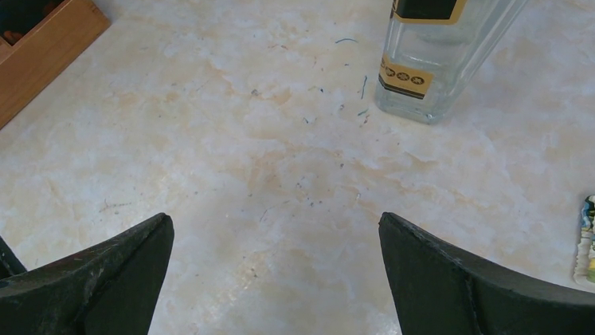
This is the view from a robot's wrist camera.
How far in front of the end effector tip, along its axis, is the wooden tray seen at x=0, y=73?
~8.1 inches.
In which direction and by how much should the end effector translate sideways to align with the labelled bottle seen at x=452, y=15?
Right by 3.8 inches.
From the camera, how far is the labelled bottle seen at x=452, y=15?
~7.3 inches.
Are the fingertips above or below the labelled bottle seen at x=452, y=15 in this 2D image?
Below.
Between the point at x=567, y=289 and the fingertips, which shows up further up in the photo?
The fingertips.
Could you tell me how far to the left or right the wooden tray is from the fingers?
Left by 10.6 inches.
